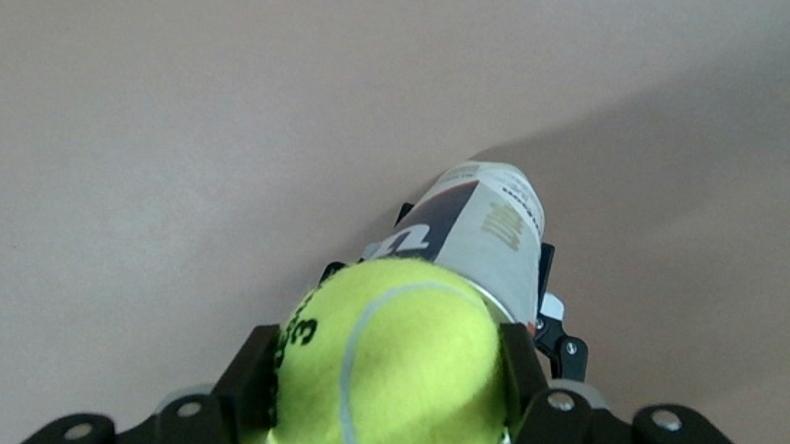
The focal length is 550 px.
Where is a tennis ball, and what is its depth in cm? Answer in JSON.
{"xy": [392, 382], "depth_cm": 11.8}
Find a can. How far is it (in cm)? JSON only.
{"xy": [474, 225], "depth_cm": 20.7}
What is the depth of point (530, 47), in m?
0.355
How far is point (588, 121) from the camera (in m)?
0.356
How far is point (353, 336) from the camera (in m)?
0.125
